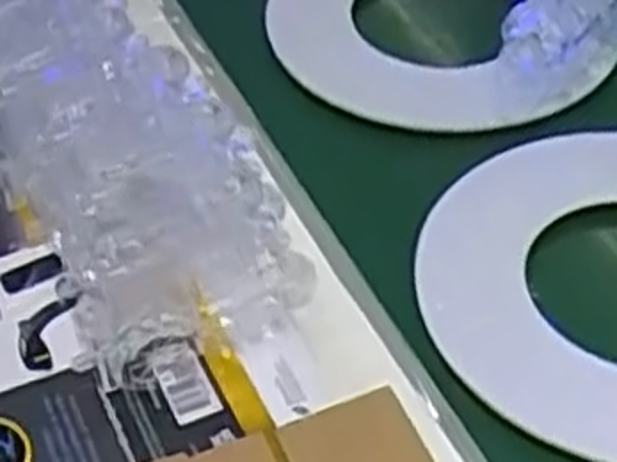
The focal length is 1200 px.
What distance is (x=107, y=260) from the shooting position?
45.5 cm

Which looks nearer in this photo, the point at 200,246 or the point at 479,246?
the point at 200,246

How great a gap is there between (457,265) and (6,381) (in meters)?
0.205

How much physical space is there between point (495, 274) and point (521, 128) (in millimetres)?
106

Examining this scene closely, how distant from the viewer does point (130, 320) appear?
478mm

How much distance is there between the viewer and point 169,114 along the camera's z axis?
52.6 centimetres

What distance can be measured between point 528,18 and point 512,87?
0.038 meters

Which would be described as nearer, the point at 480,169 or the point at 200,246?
the point at 200,246

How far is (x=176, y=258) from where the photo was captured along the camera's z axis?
467 mm

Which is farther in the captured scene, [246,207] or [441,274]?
[441,274]

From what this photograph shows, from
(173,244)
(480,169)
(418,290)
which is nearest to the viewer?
(173,244)

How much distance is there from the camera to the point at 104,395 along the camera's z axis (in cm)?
49.9

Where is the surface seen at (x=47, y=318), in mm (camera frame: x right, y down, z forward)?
(-116, 39, 527)

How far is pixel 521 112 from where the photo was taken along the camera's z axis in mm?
619

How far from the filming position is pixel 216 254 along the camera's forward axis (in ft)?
1.564

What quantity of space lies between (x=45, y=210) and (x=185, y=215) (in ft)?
0.432

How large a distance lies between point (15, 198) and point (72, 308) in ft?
0.271

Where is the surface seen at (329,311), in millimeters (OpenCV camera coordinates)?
(9, 36, 541)

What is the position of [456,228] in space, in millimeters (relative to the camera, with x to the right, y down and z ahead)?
(67, -1, 558)

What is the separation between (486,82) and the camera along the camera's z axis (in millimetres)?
622

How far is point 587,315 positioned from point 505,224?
57 millimetres

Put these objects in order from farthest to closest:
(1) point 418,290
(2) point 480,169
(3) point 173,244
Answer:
(2) point 480,169 → (1) point 418,290 → (3) point 173,244

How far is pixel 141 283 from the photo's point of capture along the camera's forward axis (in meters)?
0.468
